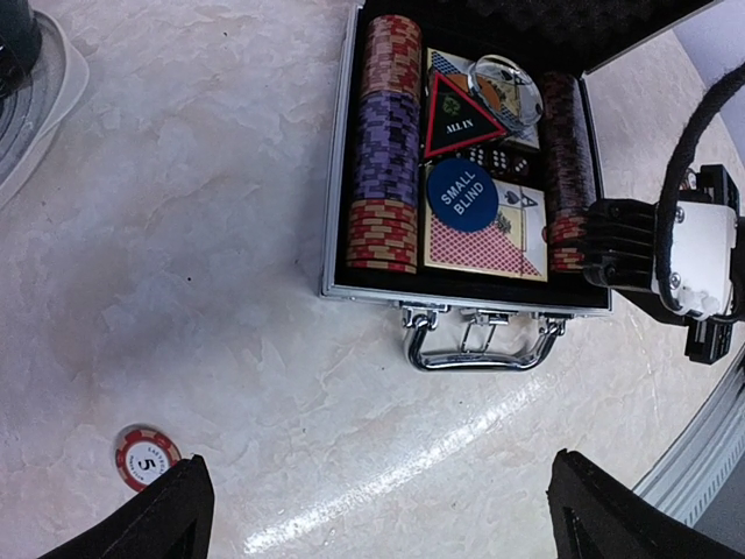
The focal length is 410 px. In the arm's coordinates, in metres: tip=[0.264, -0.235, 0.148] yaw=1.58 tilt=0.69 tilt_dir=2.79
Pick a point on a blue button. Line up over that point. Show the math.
Blue button: pixel (461, 191)
Going straight down, the gripper lands at: (309, 411)
Offset right in the picture ≈ 0.087 m
Offset up in the picture ≈ 0.128 m
Picture right, in the arm's axes = (cos(yaw), sin(yaw)) = (cos(1.58), sin(1.58)) = (-0.009, 1.000)
Picture up, in the arm's axes = (-sin(yaw), cos(yaw)) = (-1.000, -0.009)
Move = offset right × picture right + offset up × picture up = 0.087 × (-0.009, 1.000) + 0.128 × (-1.000, -0.009) = (-0.129, 0.086) m
Goal = tip + move = (0.264, -0.235) + (-0.129, 0.086) = (0.135, -0.149) m
Distance to move = √((-0.129)² + 0.086²) = 0.155 m
Lined up to begin with (within 0.02 m)? 0.155 ≥ 0.02, so no
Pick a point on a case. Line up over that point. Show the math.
Case: pixel (573, 37)
Going straight down, the gripper lands at: (309, 411)
Offset right in the picture ≈ 0.190 m
Offset up in the picture ≈ 0.267 m
Picture right, in the arm's axes = (cos(yaw), sin(yaw)) = (cos(1.58), sin(1.58)) = (-0.009, 1.000)
Picture up, in the arm's axes = (-sin(yaw), cos(yaw)) = (-1.000, -0.009)
Move = offset right × picture right + offset up × picture up = 0.190 × (-0.009, 1.000) + 0.267 × (-1.000, -0.009) = (-0.269, 0.188) m
Goal = tip + move = (0.264, -0.235) + (-0.269, 0.188) = (-0.005, -0.047) m
Distance to move = √((-0.269)² + 0.188²) = 0.328 m
Lined up to begin with (within 0.02 m)? 0.328 ≥ 0.02, so no
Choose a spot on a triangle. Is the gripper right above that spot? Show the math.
Triangle: pixel (459, 125)
Going straight down, the gripper lands at: (309, 411)
Offset right in the picture ≈ 0.086 m
Offset up in the picture ≈ 0.170 m
Picture right, in the arm's axes = (cos(yaw), sin(yaw)) = (cos(1.58), sin(1.58)) = (-0.009, 1.000)
Picture up, in the arm's axes = (-sin(yaw), cos(yaw)) = (-1.000, -0.009)
Move = offset right × picture right + offset up × picture up = 0.086 × (-0.009, 1.000) + 0.170 × (-1.000, -0.009) = (-0.171, 0.084) m
Goal = tip + move = (0.264, -0.235) + (-0.171, 0.084) = (0.093, -0.151) m
Distance to move = √((-0.171)² + 0.084²) = 0.191 m
Lined up (within 0.02 m)? 0.191 ≥ 0.02, so no
